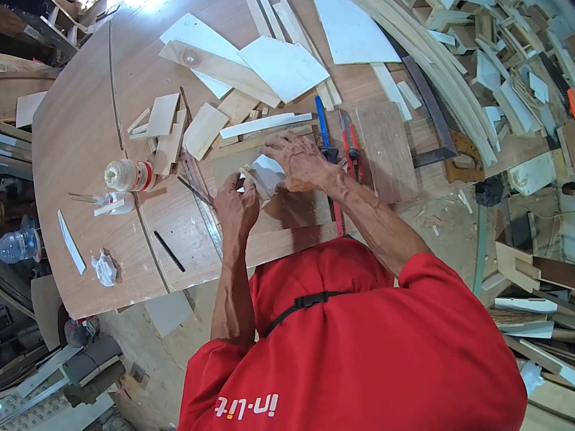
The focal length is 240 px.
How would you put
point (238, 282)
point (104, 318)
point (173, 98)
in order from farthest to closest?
point (104, 318)
point (173, 98)
point (238, 282)

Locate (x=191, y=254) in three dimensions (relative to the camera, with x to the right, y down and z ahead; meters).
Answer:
(-0.243, 0.097, 0.579)

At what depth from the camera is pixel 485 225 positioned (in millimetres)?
1128

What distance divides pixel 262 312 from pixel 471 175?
1.800 feet

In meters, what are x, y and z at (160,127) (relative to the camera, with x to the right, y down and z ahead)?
(-0.328, -0.236, 0.547)

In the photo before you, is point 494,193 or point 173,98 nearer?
point 173,98

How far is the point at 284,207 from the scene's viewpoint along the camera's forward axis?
513 mm

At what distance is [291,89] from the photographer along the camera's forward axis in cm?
47.8

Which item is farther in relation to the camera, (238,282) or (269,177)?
(269,177)

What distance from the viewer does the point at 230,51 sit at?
19.55 inches

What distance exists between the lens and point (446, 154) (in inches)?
16.94

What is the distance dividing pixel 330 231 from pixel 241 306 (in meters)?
0.25

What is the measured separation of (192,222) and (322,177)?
0.35 metres

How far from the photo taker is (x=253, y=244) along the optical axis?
0.56 meters

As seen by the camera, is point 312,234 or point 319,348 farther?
point 312,234

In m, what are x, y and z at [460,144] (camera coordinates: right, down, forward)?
(0.392, -0.166, 0.430)

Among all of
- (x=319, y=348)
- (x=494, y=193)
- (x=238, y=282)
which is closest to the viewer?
(x=319, y=348)

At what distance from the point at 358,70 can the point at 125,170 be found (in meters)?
0.59

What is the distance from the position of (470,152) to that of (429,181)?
0.13 metres

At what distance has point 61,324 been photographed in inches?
56.60

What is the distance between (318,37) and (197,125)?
37.9cm

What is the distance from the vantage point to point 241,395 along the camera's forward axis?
0.19 meters

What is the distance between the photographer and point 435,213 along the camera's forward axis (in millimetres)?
1194
